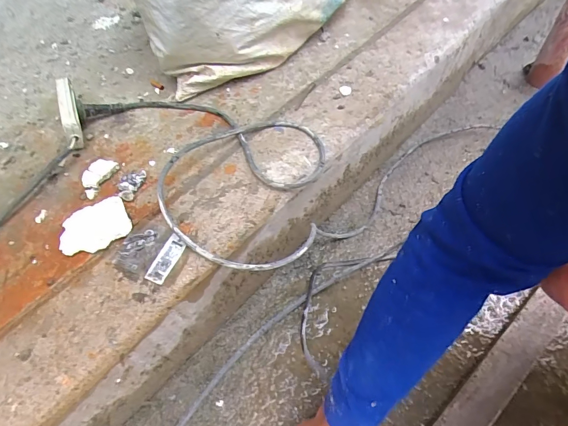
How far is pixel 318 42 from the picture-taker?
2.128ft

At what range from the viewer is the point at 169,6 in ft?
1.558

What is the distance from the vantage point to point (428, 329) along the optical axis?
31.5cm

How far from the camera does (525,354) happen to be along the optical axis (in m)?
0.512

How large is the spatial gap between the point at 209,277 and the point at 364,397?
231 millimetres

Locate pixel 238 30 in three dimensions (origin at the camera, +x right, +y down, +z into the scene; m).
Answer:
(-0.067, -0.270, 0.528)

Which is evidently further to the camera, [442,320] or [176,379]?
[176,379]

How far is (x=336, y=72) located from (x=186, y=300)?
17.37 inches

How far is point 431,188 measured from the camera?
693 millimetres

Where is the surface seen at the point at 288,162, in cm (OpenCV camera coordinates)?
(0.6, -7.5, 52.2)

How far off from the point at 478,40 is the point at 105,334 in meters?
0.825

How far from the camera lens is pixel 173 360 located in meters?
0.517

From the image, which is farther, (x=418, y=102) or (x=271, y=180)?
(x=418, y=102)

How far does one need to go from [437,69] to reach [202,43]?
41.1 cm

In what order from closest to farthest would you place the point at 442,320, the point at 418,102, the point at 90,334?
the point at 442,320, the point at 90,334, the point at 418,102

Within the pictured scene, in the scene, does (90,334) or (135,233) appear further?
(135,233)

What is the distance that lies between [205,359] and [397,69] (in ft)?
1.874

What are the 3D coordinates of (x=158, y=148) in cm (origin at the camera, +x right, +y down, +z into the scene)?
(-19.1, -9.8, 54.2)

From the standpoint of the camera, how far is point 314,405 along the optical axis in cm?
51.5

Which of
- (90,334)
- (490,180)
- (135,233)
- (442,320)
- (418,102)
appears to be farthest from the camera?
(418,102)

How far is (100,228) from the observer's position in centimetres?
46.2

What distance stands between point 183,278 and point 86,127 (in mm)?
316

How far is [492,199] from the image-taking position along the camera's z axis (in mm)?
252
